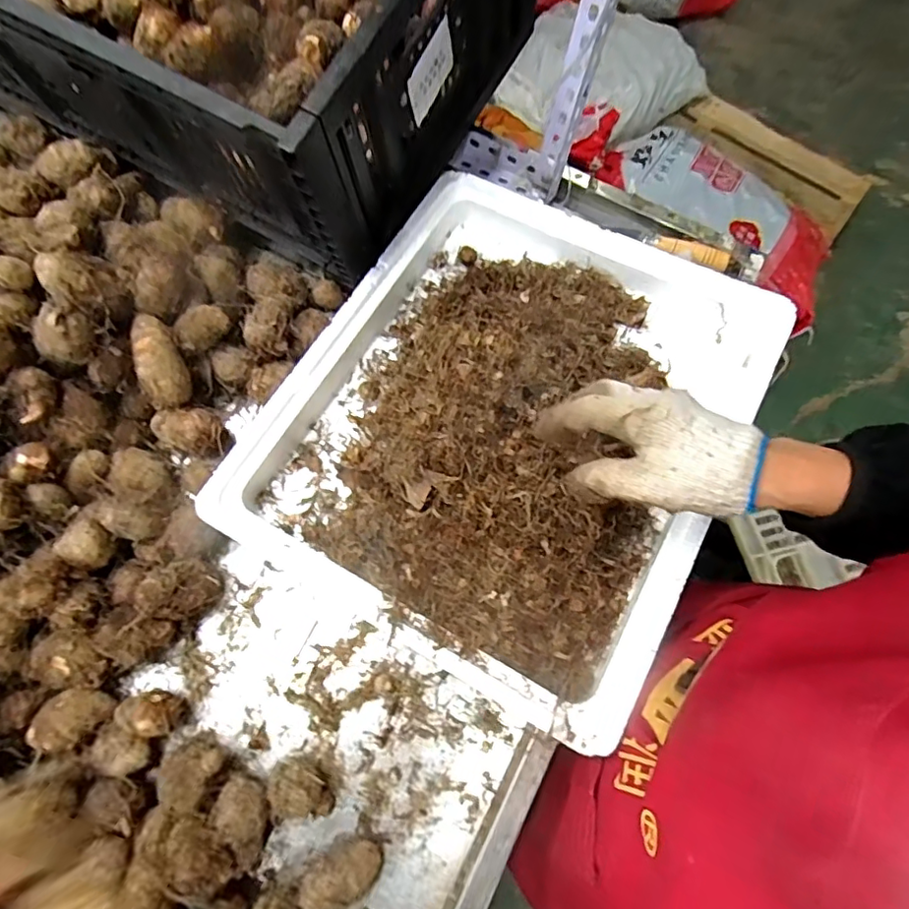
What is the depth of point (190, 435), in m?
0.501
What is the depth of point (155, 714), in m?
0.426
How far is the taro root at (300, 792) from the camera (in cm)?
42.5
